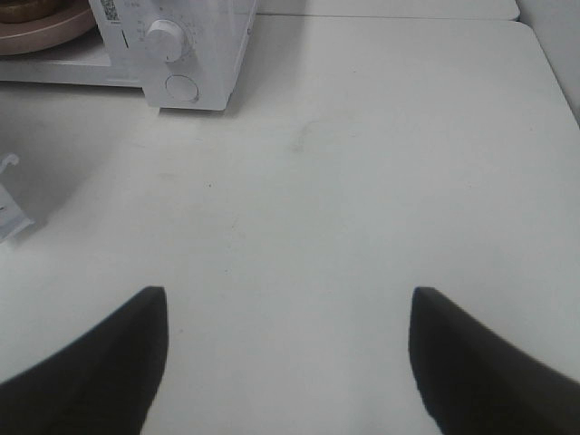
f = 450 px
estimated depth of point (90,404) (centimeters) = 7
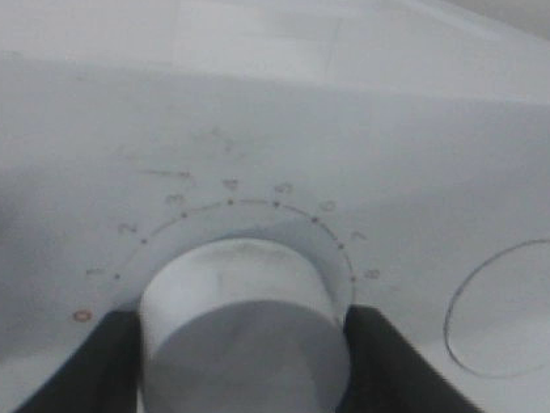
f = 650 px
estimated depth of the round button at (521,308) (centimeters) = 14
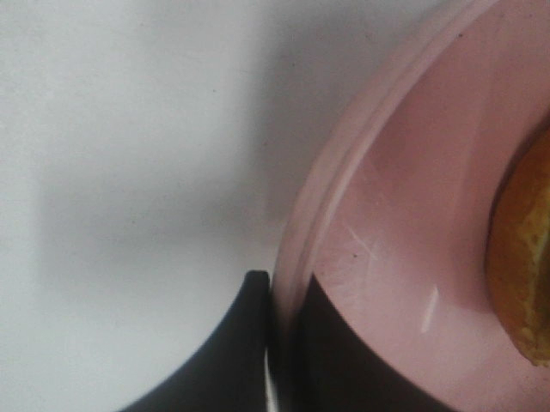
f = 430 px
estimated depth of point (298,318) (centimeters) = 9
